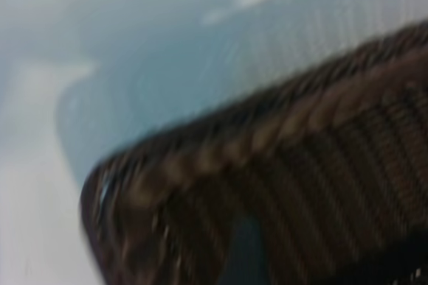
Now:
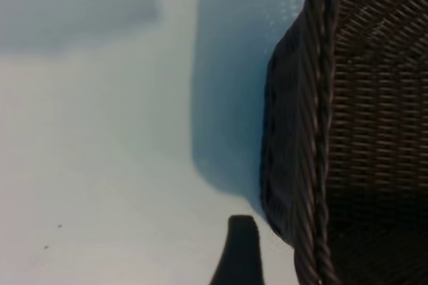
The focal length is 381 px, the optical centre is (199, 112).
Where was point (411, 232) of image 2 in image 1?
out of view
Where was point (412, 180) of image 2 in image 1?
out of view
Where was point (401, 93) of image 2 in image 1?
out of view
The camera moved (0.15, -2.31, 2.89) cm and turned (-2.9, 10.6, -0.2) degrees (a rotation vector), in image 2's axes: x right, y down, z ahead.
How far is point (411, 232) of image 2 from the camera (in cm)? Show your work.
Match in image 1: out of view, so can't triangulate
Depth ≈ 30.3 cm
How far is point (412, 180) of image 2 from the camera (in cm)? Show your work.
Match in image 1: out of view, so can't triangulate
Depth ≈ 31.6 cm
